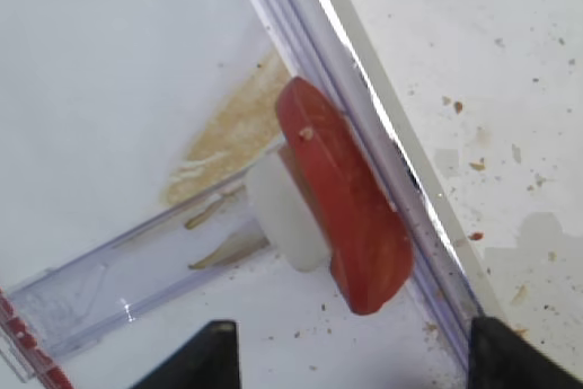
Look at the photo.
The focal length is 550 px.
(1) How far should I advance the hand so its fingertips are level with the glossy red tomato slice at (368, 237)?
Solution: About 6.3 centimeters.
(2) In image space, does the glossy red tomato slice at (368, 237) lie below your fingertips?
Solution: No.
